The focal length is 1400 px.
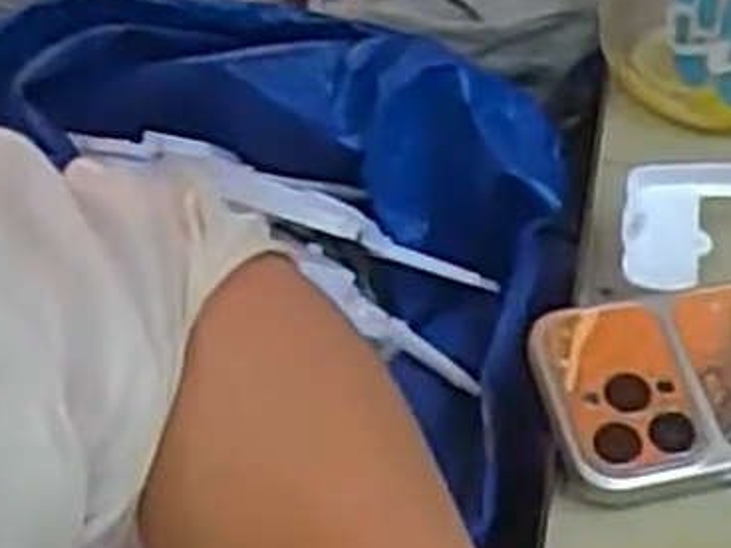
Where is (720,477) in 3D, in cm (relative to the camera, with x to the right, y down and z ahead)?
(11.7, 6.7, 45.2)

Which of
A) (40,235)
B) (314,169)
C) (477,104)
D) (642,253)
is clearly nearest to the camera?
(40,235)

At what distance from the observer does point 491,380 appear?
1.837 feet

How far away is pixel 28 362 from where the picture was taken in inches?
12.75

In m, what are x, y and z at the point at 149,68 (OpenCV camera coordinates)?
(-0.099, -0.095, 0.659)

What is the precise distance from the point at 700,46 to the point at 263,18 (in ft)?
0.74

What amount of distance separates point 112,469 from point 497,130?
302 millimetres

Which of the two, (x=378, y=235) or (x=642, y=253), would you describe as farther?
(x=378, y=235)

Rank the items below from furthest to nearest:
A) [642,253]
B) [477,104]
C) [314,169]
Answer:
[314,169] → [477,104] → [642,253]

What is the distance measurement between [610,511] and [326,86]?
0.856 ft

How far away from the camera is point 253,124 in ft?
2.16

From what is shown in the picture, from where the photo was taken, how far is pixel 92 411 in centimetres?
33.7

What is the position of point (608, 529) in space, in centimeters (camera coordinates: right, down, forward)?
(7.9, 8.3, 44.8)

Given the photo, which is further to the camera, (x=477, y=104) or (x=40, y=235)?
(x=477, y=104)

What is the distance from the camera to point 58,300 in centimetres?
34.0

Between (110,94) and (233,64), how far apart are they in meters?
0.07

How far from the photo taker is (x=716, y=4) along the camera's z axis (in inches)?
21.12

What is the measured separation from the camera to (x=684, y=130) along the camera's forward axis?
0.60 metres

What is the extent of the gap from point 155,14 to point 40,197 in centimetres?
34.6

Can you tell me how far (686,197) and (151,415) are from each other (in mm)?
254

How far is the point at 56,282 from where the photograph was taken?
0.34m

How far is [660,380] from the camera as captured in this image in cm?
46.6
